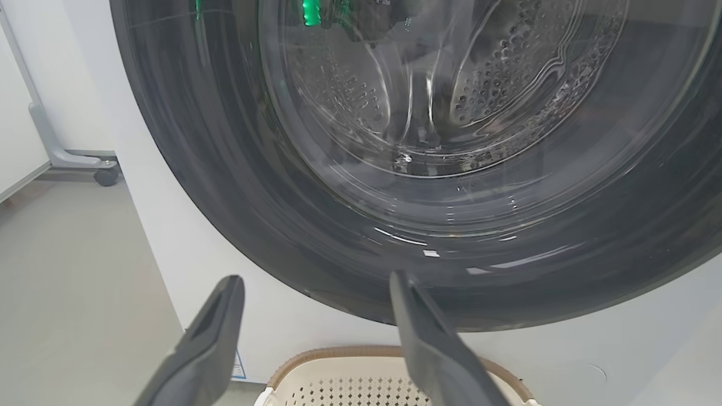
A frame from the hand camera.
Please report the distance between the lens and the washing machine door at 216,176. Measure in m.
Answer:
0.294 metres
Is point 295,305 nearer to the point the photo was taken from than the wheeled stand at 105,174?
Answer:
yes
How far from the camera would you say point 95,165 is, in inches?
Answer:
37.7 inches
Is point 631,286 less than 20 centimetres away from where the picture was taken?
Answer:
no
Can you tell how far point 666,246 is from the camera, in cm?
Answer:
30.2 centimetres
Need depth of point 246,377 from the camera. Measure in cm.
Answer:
48.4 centimetres
